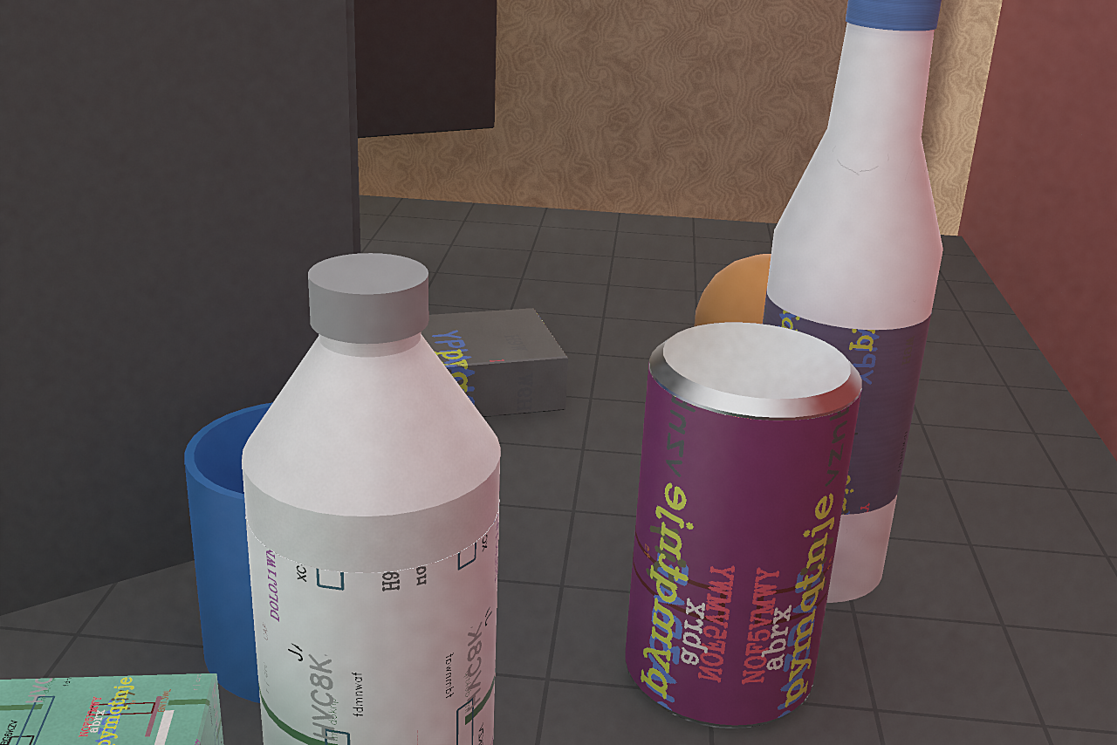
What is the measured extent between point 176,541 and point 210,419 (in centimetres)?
5.2

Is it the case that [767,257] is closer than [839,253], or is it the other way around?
[839,253]

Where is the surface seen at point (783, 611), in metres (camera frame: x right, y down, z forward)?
(0.071, 0.075, 0.375)

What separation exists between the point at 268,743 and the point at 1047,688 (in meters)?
0.269

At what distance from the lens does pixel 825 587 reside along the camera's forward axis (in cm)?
38.7

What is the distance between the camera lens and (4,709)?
28.8 centimetres

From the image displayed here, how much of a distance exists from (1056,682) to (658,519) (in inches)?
6.58

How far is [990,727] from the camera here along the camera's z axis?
0.403 meters

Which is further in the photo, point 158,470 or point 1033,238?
point 1033,238

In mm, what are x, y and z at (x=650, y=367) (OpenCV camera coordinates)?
(29, -1, 371)

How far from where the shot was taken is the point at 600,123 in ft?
3.062

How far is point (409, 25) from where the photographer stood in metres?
0.771

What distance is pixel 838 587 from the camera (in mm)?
462

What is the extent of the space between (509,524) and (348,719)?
194 millimetres

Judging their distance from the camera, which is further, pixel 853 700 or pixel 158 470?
pixel 158 470

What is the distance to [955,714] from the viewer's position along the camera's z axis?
408 mm

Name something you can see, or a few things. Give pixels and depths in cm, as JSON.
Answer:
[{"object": "bottle", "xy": [373, 528], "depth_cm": 29.3}]

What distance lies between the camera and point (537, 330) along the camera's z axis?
0.622 m
